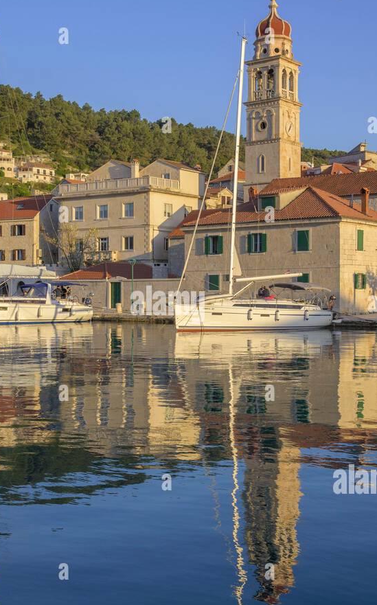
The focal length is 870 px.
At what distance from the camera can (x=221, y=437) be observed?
14036 millimetres

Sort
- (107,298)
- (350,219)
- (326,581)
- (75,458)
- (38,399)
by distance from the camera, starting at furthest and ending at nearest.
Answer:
(107,298) > (350,219) > (38,399) > (75,458) > (326,581)

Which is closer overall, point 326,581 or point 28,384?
point 326,581

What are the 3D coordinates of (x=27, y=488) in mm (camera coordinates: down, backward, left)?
(2257, -10445, 1957)

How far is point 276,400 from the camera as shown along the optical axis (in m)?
19.0

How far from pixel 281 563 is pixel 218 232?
58.9 meters

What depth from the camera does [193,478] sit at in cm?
1102

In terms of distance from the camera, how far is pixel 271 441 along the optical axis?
13.6 m

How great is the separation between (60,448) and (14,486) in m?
2.49

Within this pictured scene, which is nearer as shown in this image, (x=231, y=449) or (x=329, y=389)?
(x=231, y=449)

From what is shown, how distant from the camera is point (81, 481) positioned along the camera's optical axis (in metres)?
10.9

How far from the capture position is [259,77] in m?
79.5

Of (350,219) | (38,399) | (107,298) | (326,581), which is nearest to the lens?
(326,581)

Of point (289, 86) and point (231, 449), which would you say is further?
point (289, 86)

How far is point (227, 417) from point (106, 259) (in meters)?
60.8

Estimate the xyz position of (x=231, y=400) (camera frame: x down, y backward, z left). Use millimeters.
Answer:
(2120, -18756, -918)

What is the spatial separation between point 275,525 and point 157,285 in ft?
194

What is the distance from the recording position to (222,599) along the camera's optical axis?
669cm

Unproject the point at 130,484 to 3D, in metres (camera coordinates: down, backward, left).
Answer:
(2.27, -10.76, 0.72)

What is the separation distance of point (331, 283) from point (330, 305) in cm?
225

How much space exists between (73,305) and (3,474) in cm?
4752

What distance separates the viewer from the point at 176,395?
19.7 meters

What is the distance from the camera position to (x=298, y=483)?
10785mm
